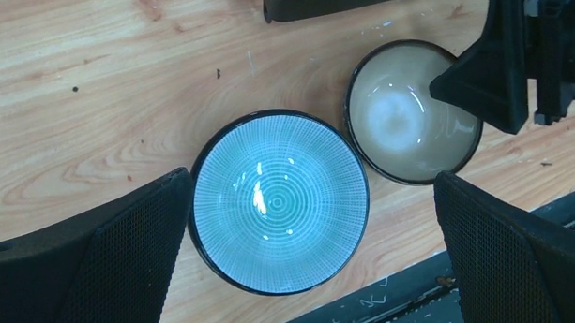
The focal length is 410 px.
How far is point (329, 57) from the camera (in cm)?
36.1
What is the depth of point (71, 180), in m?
0.307
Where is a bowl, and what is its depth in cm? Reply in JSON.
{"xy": [278, 223], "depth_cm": 28.0}
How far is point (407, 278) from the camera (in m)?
0.352
